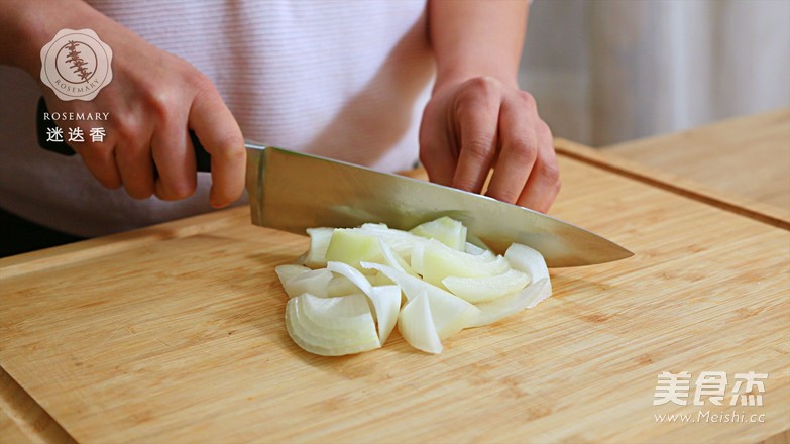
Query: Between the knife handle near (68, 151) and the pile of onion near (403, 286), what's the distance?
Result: roughly 9.2 in
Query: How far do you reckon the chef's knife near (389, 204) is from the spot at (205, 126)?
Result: roughly 4.0 in
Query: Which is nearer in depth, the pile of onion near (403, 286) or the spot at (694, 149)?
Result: the pile of onion near (403, 286)
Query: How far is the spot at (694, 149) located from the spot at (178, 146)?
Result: roughly 14.4 in
